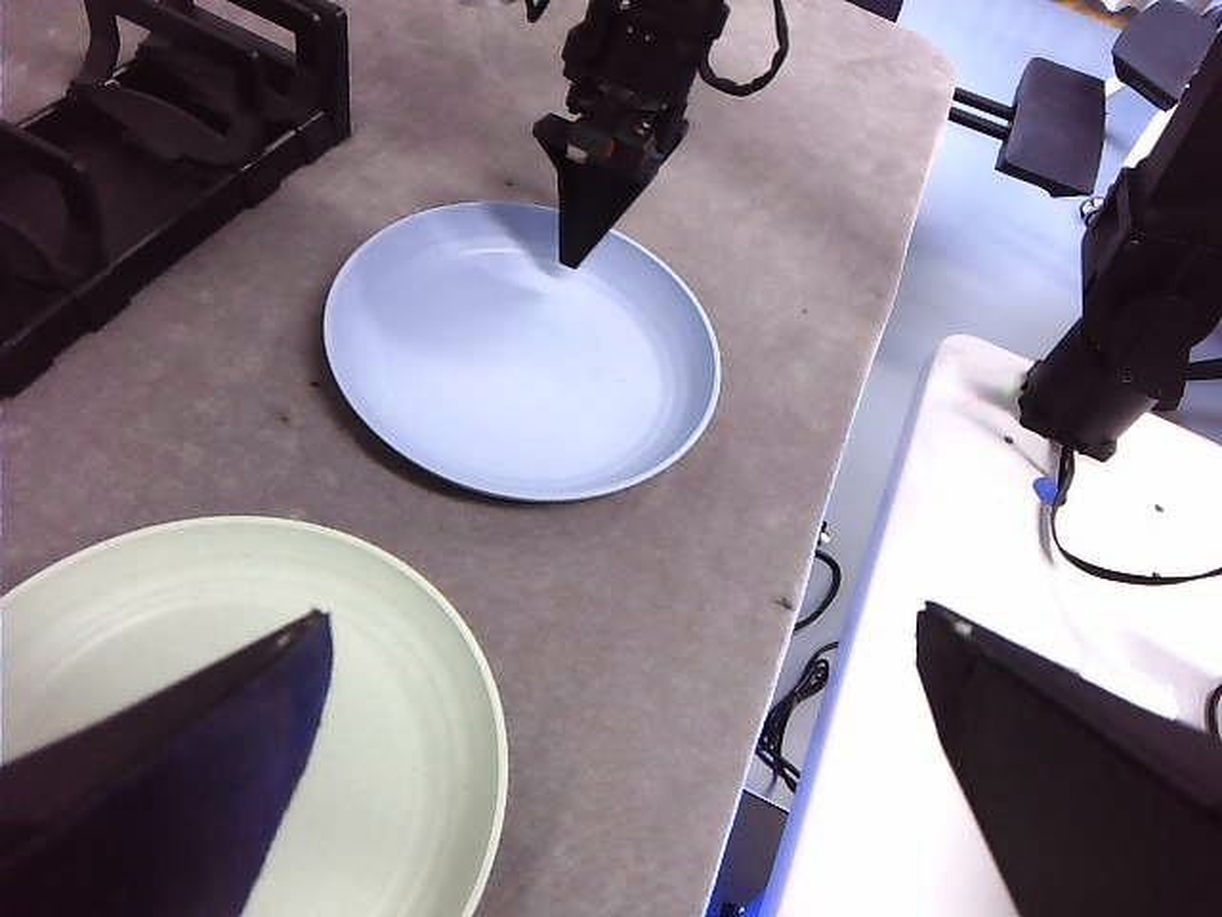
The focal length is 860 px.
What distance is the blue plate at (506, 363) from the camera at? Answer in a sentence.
From the viewpoint of this photo, the blue plate at (506, 363) is 17.9 inches away.

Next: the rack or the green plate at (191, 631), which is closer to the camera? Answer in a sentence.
Of the rack and the green plate at (191, 631), the shallower in depth is the green plate.

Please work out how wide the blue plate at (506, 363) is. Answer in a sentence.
The blue plate at (506, 363) has a width of 7.9 inches.

